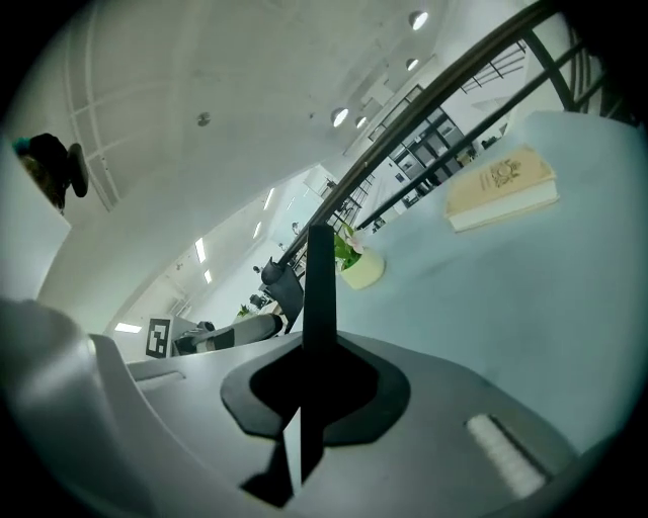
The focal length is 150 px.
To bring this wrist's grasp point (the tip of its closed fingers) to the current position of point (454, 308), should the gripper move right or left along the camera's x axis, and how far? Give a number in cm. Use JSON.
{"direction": "right", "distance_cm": 19.8}

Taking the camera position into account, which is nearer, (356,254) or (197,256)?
(356,254)

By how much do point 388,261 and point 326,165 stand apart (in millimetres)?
5324

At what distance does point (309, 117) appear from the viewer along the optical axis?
3.181m

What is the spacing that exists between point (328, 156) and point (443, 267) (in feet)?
17.642

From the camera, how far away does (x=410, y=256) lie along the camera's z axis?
1.124 ft

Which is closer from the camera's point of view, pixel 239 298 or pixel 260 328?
pixel 260 328

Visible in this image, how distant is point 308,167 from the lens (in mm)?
3758

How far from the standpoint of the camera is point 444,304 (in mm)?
193

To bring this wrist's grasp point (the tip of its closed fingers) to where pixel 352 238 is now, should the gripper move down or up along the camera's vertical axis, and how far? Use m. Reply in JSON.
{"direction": "up", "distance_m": 0.097}

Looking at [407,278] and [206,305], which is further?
[206,305]

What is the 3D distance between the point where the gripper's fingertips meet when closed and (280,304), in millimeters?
1317

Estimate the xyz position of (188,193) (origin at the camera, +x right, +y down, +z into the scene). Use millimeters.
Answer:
(-1904, -894, 1665)

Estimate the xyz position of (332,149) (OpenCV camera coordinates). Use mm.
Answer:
(341, -3750, 4685)

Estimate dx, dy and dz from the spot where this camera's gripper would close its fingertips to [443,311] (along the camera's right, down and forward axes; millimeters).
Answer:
(190, 30, 81)

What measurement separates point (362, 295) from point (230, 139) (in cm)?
325.2

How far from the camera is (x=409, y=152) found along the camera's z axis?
467.1 cm

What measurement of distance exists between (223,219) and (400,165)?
6.260 meters

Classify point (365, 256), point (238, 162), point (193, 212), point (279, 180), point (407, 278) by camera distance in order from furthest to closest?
point (279, 180)
point (238, 162)
point (193, 212)
point (365, 256)
point (407, 278)

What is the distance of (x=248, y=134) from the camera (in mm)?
2305

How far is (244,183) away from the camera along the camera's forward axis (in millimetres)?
2383

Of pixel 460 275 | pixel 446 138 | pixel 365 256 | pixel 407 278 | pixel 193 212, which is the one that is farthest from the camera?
pixel 446 138

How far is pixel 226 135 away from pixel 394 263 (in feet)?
10.706

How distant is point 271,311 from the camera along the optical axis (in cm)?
149.5

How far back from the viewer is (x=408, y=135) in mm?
438

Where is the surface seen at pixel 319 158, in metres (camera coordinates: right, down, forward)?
(-0.101, -2.948, 4.117)

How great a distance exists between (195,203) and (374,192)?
5162 mm
